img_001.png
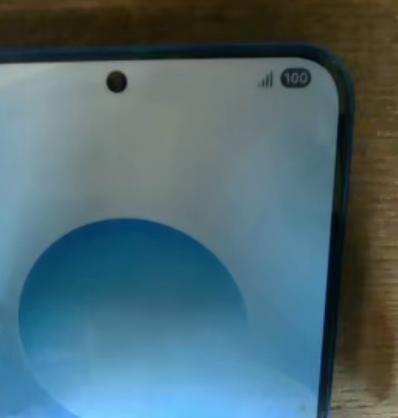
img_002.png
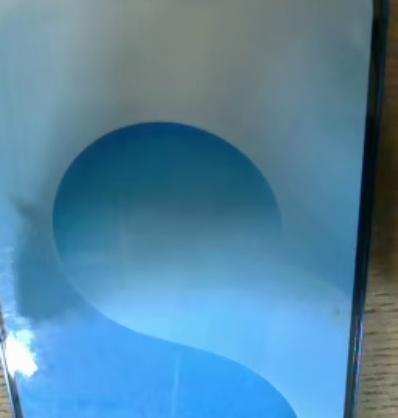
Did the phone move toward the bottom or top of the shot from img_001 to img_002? Top
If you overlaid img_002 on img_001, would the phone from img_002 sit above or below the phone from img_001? Above
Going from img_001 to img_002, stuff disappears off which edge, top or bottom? Top
